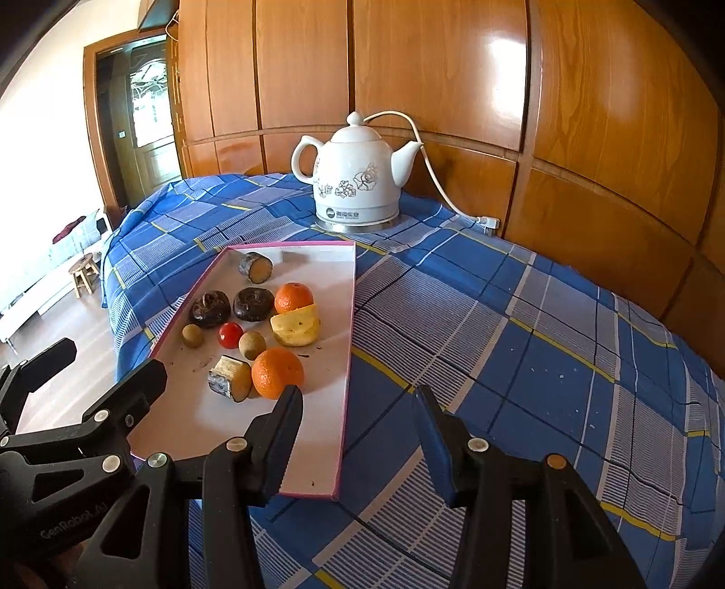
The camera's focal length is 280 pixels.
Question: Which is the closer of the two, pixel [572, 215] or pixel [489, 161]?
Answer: Pixel [572, 215] is closer to the camera.

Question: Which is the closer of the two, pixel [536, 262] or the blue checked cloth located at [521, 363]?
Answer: The blue checked cloth located at [521, 363] is closer to the camera.

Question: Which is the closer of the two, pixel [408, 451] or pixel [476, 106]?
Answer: Pixel [408, 451] is closer to the camera.

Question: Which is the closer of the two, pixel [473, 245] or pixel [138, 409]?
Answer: Pixel [138, 409] is closer to the camera.

